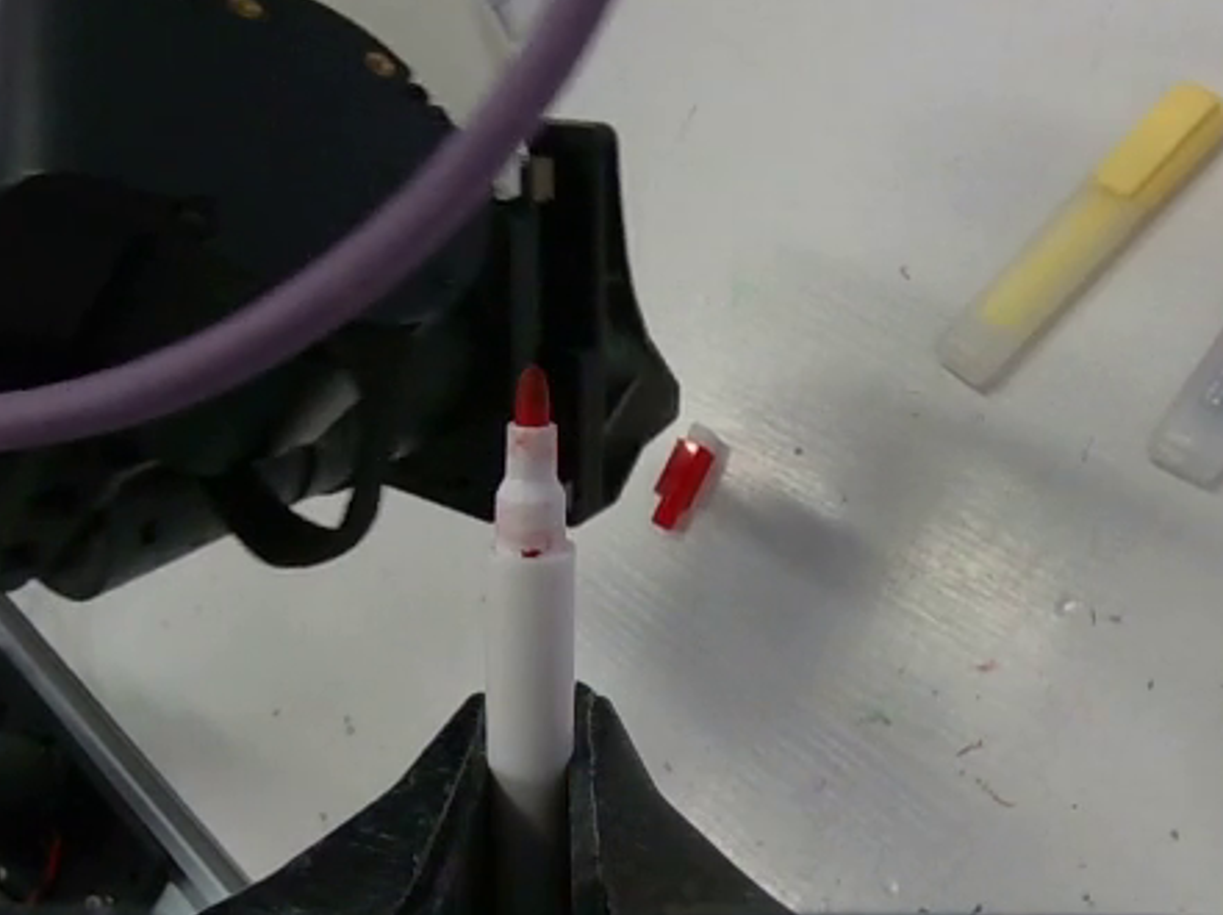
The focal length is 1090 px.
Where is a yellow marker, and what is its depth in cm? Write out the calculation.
Position in the image: (1185, 126)
Edges: (1059, 209), (1111, 259)
Apparent span = sqrt((1111 - 1059)^2 + (259 - 209)^2) = 72 px
Actual span: about 2.5 cm
Distance from the camera = focal length * actual span / apparent span = 1090 * 2.5 / 72 = 37.8 cm
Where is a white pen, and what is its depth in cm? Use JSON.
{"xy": [533, 550], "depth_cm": 10.8}
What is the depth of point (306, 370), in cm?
16.5
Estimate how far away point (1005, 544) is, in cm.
36.4
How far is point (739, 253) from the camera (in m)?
0.437
